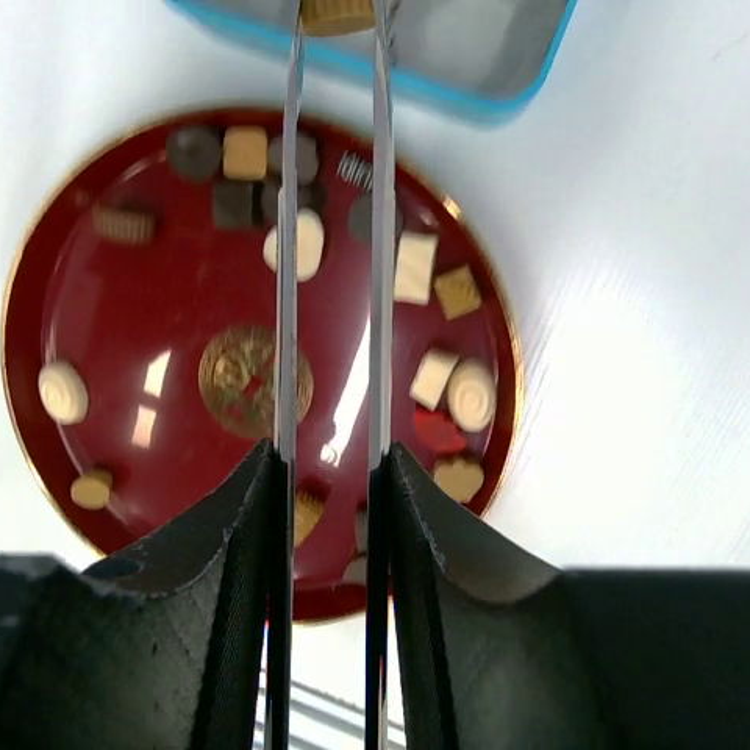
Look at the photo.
[request] Is the chocolate at pixel (192, 149) most distant from the left or right edge of the photo?
(A) left (B) right
[reply] B
[request] If this image were projected onto a see-through screen, is the chocolate at pixel (192, 149) on the left or right for viewers behind the screen?
(A) left (B) right
[reply] B
